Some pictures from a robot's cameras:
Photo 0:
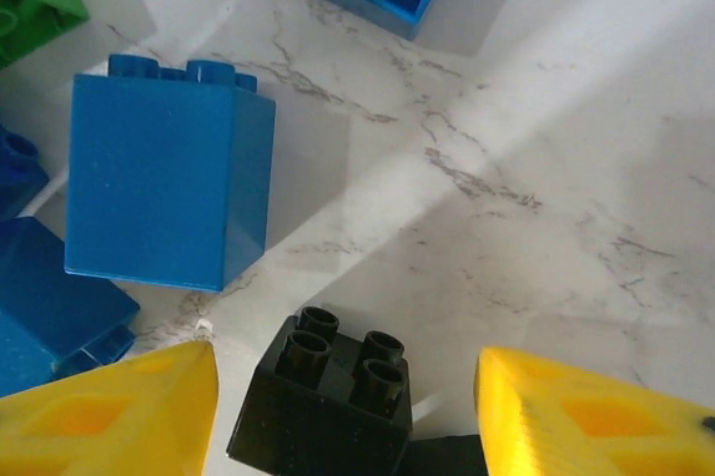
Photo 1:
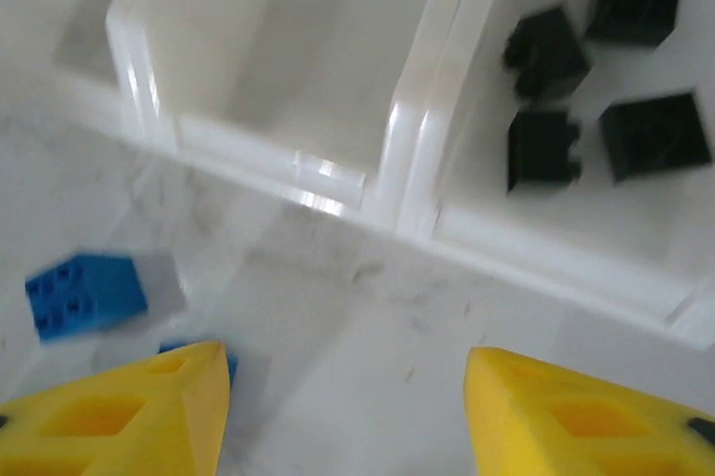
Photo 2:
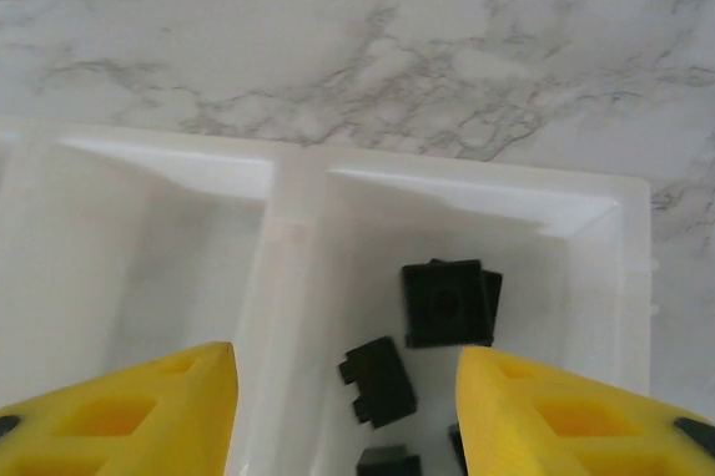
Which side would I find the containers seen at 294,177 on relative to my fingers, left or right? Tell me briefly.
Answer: Left for the containers seen at 294,177.
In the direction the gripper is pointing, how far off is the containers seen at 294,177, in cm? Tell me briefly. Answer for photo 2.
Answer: 9.8 cm from the fingertips.
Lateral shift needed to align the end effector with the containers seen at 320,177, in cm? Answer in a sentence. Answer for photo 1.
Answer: I'd say 1.2 cm left.
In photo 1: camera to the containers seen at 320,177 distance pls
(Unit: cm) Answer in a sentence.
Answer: The containers seen at 320,177 sit about 20.3 cm away.
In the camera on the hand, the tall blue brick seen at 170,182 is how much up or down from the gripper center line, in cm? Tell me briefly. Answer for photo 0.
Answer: Looks like 3.4 cm up.
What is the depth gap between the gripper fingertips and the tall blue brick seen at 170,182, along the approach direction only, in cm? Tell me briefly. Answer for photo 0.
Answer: Close to 1.2 cm.
